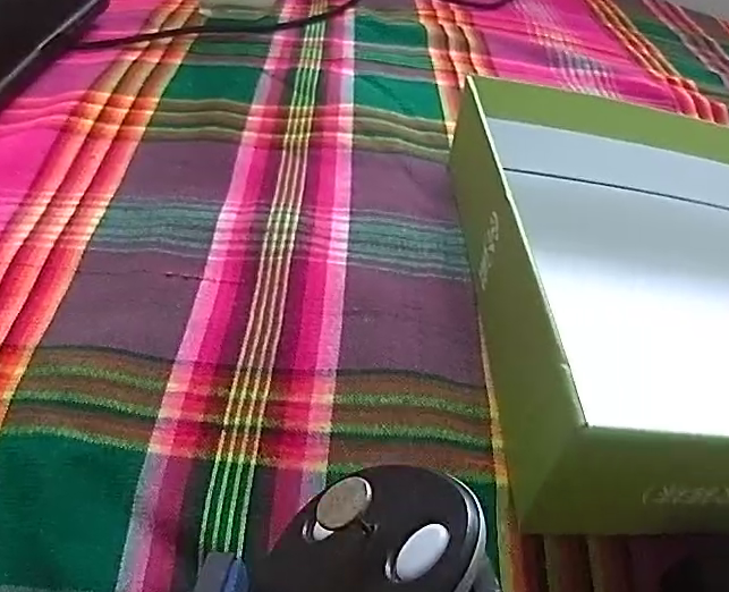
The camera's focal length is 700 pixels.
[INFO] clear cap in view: False
[INFO] the point at 329,170 ↔ the round black disc located at 366,568 distance (inches): 6.1
